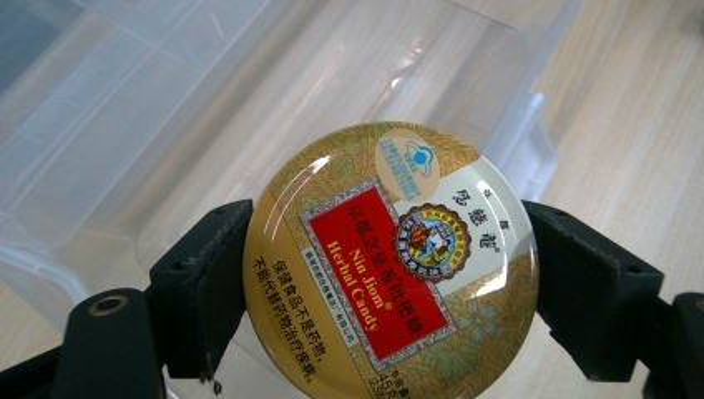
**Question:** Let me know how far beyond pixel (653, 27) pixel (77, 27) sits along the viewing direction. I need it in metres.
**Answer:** 0.046 m

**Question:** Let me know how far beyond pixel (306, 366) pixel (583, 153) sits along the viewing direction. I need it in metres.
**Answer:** 0.172 m

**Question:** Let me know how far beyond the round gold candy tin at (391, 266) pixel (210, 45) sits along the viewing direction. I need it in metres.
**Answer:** 0.225 m

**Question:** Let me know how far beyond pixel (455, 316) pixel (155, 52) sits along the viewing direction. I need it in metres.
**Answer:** 0.228 m

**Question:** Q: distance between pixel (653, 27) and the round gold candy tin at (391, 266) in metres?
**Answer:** 0.330 m

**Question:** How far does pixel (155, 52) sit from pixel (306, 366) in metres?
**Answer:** 0.320 m

